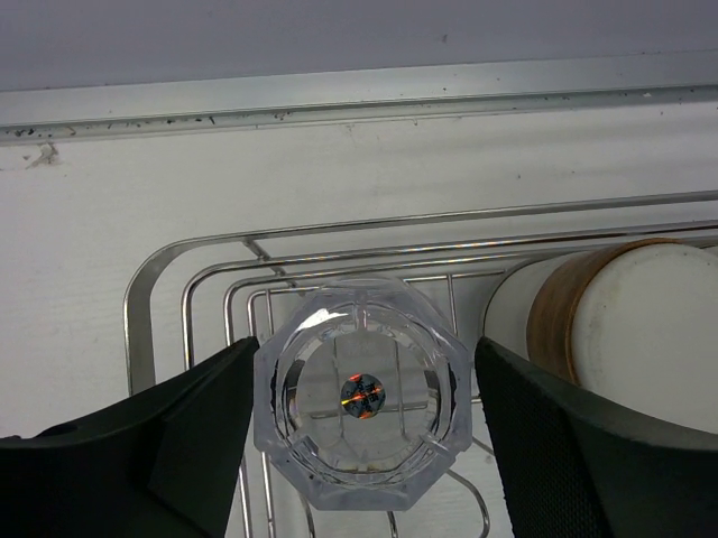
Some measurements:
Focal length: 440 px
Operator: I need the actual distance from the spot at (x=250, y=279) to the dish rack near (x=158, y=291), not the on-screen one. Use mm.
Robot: 51 mm
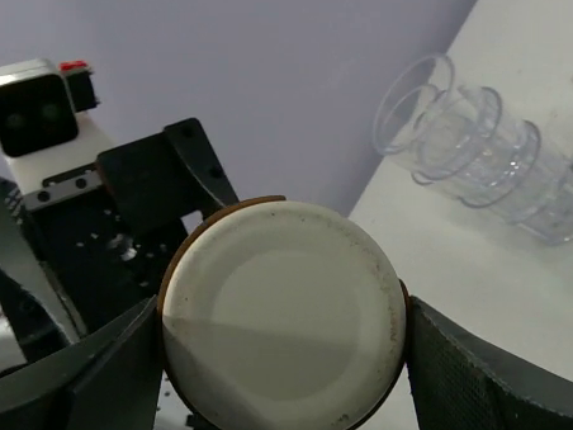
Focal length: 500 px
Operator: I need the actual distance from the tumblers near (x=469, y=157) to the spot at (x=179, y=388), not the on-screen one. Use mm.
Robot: 300 mm
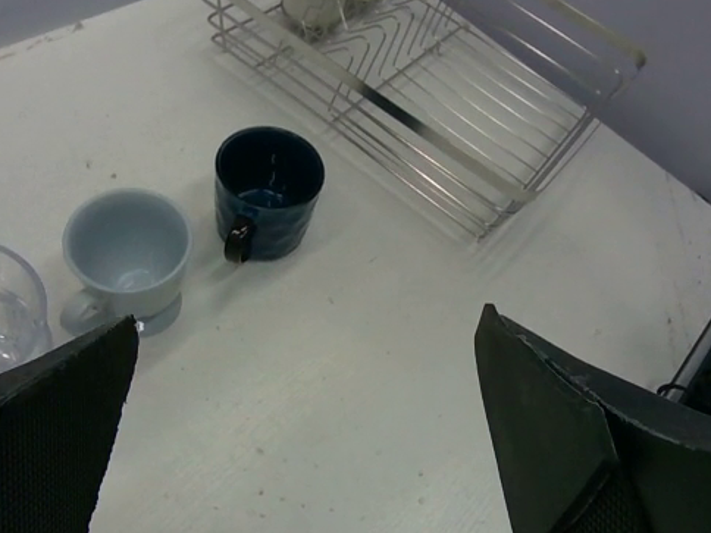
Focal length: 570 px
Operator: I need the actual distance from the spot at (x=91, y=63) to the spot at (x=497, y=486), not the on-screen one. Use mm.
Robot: 563 mm
